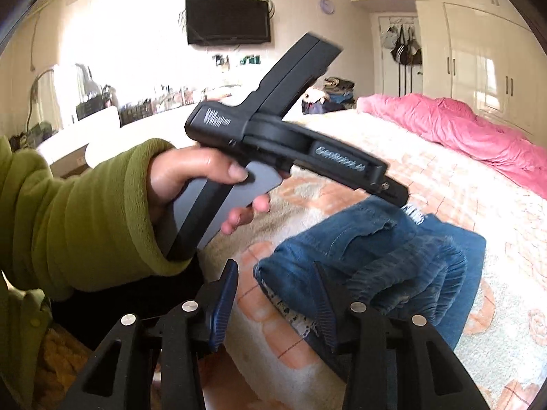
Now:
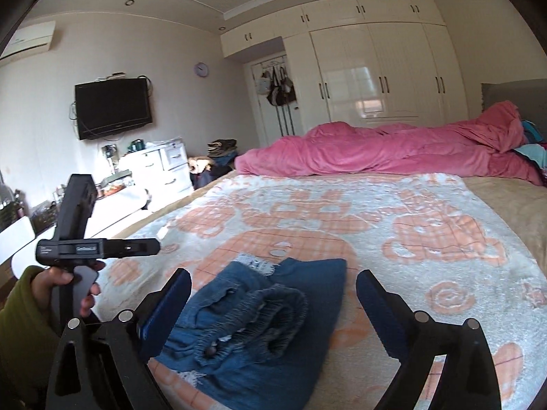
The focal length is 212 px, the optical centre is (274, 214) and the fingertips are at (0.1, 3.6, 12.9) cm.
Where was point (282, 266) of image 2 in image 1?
[428, 220]
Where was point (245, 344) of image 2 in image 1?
[409, 299]
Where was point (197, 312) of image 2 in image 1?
[352, 239]
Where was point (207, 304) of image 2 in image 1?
[365, 233]
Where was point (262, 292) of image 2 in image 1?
[439, 241]
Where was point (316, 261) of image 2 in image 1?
[463, 230]
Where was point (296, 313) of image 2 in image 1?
[450, 278]
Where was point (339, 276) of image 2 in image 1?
[482, 254]
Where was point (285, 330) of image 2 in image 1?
[441, 295]
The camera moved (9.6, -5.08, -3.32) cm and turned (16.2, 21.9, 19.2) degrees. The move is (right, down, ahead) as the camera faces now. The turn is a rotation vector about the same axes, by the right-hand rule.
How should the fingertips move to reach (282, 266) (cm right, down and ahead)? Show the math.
In image 1: (428, 220)
Lens distortion: too large to triangulate
Depth ≈ 30.7 cm
Right of the camera ≈ 1.2 cm
Down from the camera ≈ 7.7 cm
From the fingertips = (right, down, depth) − fingertips = (1.2, 7.7, 30.7) − (0.1, 3.6, 12.9) = (1.1, 4.1, 17.8) cm
Between the fingers? no
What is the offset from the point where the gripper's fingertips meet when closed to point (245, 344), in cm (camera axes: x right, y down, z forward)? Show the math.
In image 1: (409, 299)
Lens distortion: too large to triangulate
Depth ≈ 18.1 cm
Right of the camera ≈ -2.9 cm
Down from the camera ≈ 13.0 cm
From the fingertips = (right, down, depth) − fingertips = (-2.9, 13.0, 18.1) − (0.1, 3.6, 12.9) = (-3.0, 9.4, 5.2) cm
Between the fingers? no
